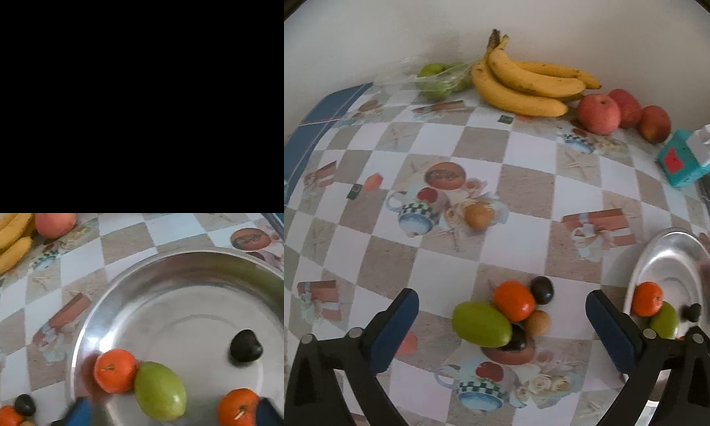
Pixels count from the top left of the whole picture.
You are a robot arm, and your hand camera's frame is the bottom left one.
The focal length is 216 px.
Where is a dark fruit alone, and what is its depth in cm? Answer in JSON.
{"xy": [246, 346], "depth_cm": 16.6}
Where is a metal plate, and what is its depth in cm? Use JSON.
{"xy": [206, 282], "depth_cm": 20.8}
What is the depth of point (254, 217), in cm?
23.4
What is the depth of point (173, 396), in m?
0.15
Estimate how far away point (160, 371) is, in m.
0.16
